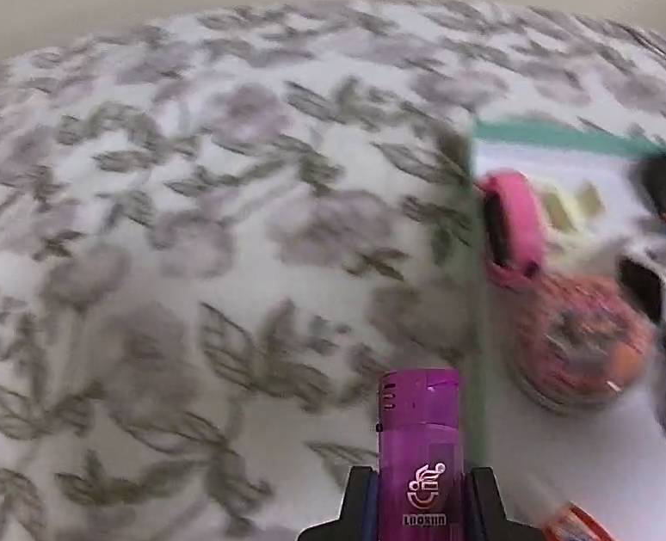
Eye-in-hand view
* **farther of the spot at (326, 112) and the spot at (649, 254):** The spot at (326, 112).
* **closer to camera (the spot at (385, 117) vs the spot at (59, 508)):** The spot at (59, 508).
* **the spot at (139, 344) vs the spot at (506, 427) farther:** The spot at (139, 344).
* **range to the spot at (80, 460):** 0.241 meters.
